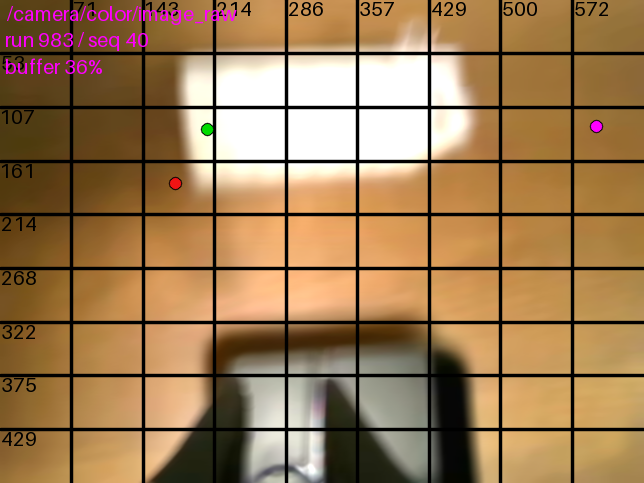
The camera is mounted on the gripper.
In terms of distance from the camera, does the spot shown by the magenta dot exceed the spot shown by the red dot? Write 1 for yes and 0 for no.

1

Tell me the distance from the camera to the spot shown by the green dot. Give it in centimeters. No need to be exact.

26

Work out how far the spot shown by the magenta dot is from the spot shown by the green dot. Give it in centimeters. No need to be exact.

37

